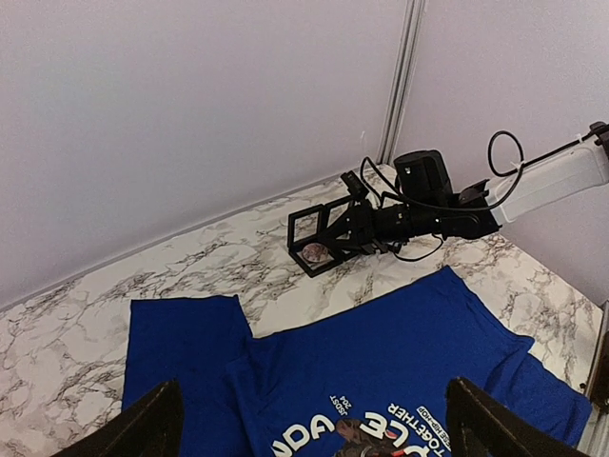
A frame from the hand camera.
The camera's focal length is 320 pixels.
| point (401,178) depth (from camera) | 0.441 meters |
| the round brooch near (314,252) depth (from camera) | 0.551 meters |
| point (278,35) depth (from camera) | 0.508 meters |
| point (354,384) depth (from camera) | 0.376 meters |
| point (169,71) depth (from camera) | 0.426 meters |
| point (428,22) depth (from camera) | 0.650 meters |
